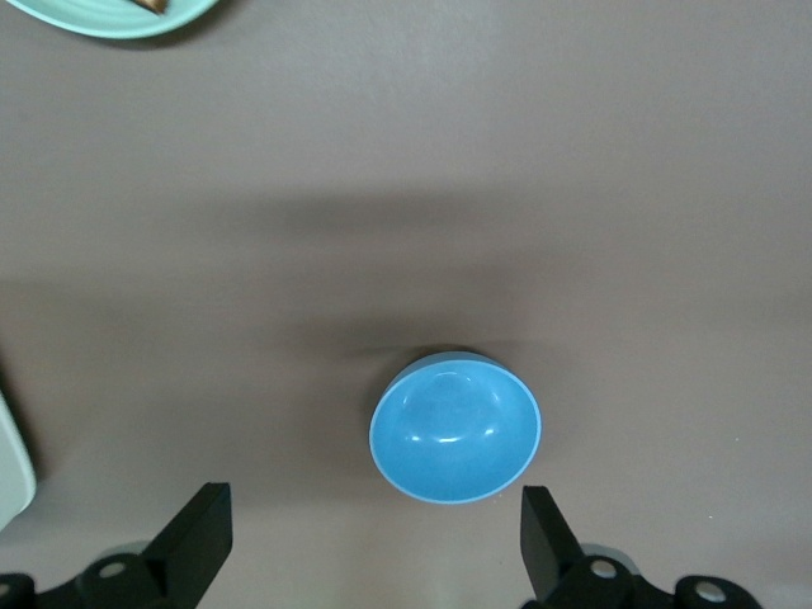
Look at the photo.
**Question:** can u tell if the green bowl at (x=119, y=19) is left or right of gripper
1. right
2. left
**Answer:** 2

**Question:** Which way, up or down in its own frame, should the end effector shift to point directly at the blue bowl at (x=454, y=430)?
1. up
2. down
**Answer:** 2

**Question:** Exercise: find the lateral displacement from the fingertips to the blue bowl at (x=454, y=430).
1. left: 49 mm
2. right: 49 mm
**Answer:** 2

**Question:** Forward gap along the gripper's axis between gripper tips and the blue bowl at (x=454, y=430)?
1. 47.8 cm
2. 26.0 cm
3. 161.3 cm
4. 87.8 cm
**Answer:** 2

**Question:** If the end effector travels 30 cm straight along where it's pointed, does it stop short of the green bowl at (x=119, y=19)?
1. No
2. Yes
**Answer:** 1

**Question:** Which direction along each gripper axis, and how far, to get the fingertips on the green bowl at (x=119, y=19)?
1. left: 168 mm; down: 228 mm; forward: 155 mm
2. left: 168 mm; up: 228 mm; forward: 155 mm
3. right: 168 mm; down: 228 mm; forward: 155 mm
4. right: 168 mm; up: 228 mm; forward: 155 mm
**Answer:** 2

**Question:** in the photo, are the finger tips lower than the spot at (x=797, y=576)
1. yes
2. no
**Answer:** 2

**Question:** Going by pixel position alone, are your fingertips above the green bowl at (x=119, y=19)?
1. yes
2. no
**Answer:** 2

